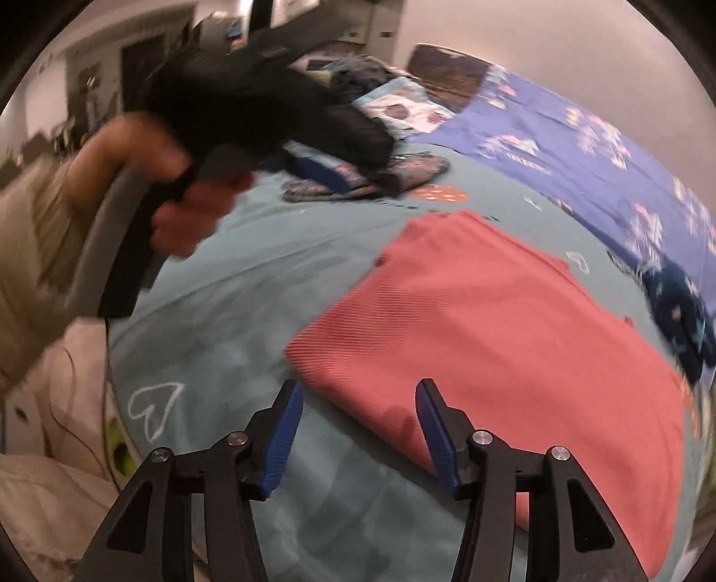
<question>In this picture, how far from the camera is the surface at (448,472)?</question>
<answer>6.8 centimetres</answer>
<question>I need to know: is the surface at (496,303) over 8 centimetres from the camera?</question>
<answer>yes</answer>
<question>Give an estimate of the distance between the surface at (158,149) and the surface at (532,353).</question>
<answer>23.7 centimetres</answer>
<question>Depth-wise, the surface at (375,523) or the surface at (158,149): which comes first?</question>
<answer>the surface at (158,149)</answer>
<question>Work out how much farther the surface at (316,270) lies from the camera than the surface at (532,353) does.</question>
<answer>5.8 centimetres</answer>
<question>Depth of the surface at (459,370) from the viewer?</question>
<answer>15.0 centimetres</answer>
